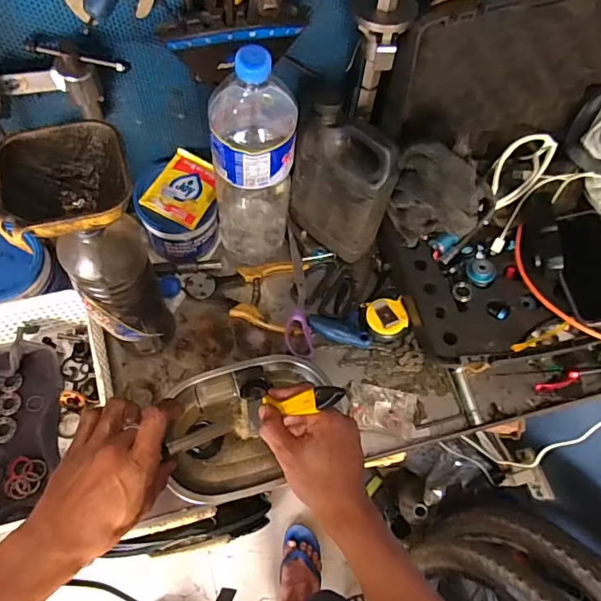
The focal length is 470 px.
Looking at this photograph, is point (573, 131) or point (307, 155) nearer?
point (307, 155)

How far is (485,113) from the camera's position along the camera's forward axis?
0.63m

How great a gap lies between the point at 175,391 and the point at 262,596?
0.91 m

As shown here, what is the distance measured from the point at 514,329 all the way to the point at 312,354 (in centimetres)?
24.6

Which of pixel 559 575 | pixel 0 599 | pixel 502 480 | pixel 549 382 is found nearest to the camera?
pixel 0 599

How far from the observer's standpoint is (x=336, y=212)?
2.018ft

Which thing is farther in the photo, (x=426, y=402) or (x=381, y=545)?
(x=426, y=402)

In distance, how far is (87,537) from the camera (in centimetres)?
35.1

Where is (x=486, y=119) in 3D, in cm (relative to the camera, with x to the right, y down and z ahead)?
(24.2, -23.6, 64.4)

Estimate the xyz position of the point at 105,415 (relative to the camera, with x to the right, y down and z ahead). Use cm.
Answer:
(-16.8, 9.9, 39.7)

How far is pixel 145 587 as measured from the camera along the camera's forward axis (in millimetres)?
1165

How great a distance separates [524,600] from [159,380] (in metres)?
0.73

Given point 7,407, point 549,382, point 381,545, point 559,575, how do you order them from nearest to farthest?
point 381,545, point 7,407, point 549,382, point 559,575

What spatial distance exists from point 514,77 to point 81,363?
2.084 feet

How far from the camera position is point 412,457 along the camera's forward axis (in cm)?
112.3

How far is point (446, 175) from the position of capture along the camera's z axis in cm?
55.0

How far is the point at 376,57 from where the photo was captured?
492mm

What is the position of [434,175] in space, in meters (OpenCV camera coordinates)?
(0.152, -0.141, 0.556)

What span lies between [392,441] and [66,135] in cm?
47.5

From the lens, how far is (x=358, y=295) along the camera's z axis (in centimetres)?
66.3

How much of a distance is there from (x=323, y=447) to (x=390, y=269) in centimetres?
32.3

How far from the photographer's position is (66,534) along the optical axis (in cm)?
34.4
